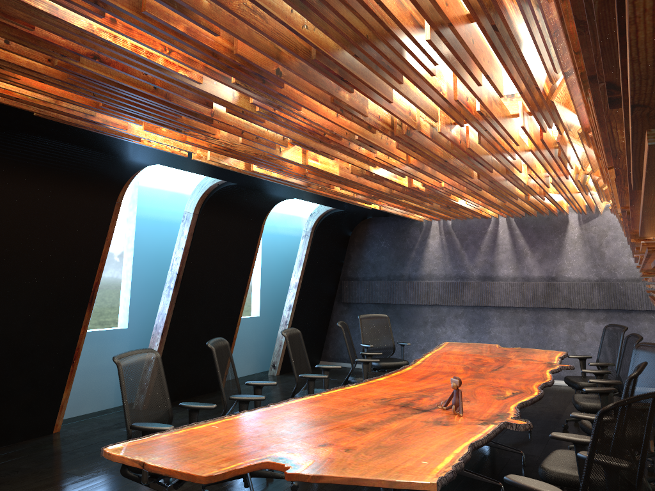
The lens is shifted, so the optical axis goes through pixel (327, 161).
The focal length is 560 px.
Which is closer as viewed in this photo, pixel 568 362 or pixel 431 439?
pixel 431 439

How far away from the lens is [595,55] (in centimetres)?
124

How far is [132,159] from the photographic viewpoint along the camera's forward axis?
6.18m

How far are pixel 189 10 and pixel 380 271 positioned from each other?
9.69 m

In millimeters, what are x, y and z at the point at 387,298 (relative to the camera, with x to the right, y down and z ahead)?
(1219, 2790, 11430)

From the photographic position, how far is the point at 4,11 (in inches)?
99.0

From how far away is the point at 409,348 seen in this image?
36.2ft

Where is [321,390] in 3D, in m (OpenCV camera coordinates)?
(-0.07, 2.48, 6.07)

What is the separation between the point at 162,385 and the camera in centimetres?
426

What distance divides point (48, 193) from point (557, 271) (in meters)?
8.34

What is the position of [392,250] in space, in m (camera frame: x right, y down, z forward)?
(1.34, 1.84, 11.59)

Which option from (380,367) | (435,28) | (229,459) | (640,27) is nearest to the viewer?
(640,27)

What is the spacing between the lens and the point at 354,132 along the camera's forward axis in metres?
4.52

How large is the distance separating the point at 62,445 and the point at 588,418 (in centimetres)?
523

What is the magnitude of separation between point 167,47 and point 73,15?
0.50m

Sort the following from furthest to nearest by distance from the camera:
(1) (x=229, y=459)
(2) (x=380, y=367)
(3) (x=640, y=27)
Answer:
1. (2) (x=380, y=367)
2. (1) (x=229, y=459)
3. (3) (x=640, y=27)

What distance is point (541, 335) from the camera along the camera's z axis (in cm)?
997

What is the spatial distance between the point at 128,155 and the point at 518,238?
7395 millimetres

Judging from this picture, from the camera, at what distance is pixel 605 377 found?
6.54 meters

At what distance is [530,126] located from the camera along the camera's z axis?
464 centimetres

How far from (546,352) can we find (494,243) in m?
3.31

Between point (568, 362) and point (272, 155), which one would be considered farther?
point (568, 362)

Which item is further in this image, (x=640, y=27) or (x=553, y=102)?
(x=553, y=102)
